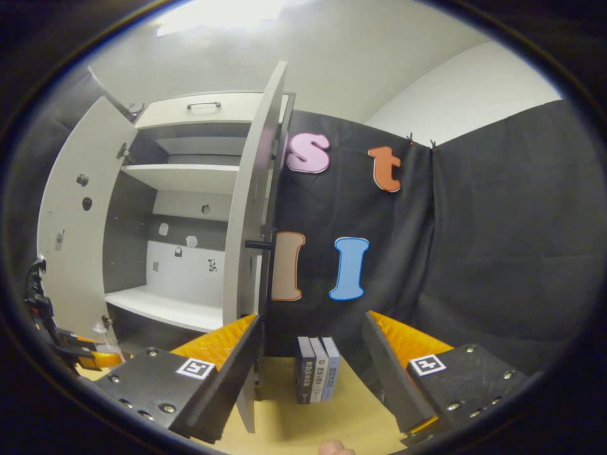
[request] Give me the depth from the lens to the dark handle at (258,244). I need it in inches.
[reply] 9.0 in
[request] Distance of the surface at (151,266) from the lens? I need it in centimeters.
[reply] 63.6 cm
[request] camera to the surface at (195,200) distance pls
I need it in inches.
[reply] 27.5 in
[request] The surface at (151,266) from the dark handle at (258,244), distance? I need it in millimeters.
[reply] 712 mm
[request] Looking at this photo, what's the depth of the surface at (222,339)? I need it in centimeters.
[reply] 10.0 cm
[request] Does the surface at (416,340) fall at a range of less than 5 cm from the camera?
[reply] no
